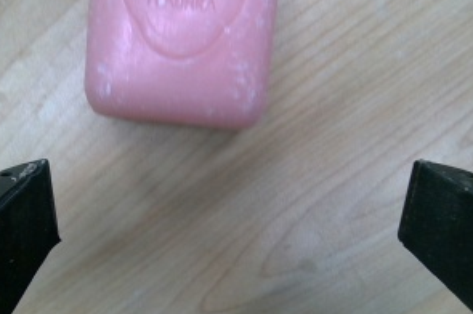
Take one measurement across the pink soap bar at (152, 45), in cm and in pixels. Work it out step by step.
Actual size ≈ 5.0 cm
Edges: (89, 42), (270, 52)
Apparent size = sqrt((270 - 89)^2 + (52 - 42)^2) = 181 px
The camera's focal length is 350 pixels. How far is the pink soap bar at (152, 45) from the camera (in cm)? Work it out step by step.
Depth = focal length * actual size / apparent size = 350 * 5.0 / 181 = 9.7 cm
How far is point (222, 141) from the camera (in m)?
0.13
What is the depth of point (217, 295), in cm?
13.7
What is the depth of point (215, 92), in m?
0.09
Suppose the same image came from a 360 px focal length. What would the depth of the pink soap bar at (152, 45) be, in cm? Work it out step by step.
Depth = focal length * actual size / apparent size = 360 * 5.0 / 181 = 9.9 cm
